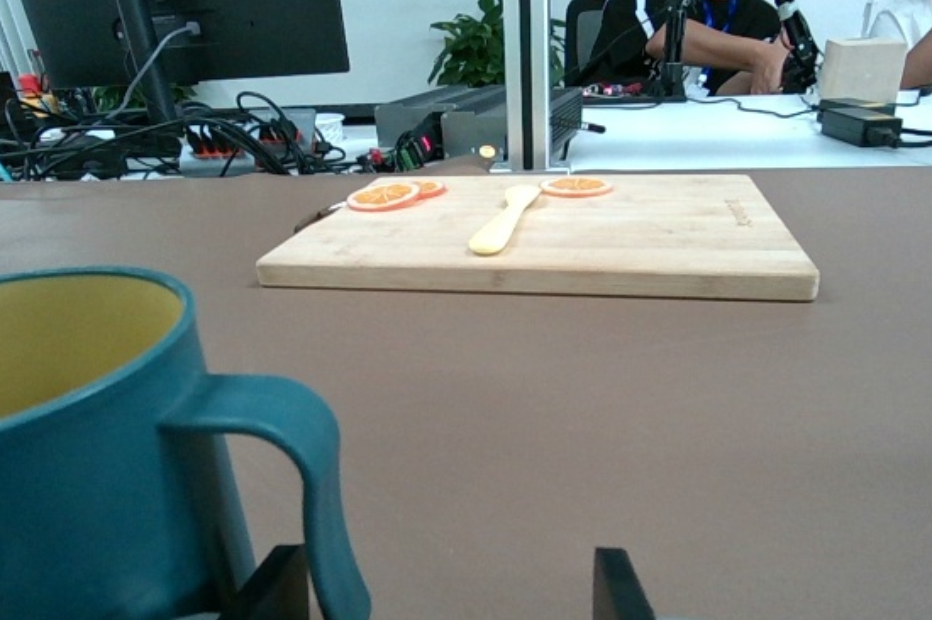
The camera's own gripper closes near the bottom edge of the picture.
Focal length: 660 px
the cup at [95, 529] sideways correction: left: 5.5 cm
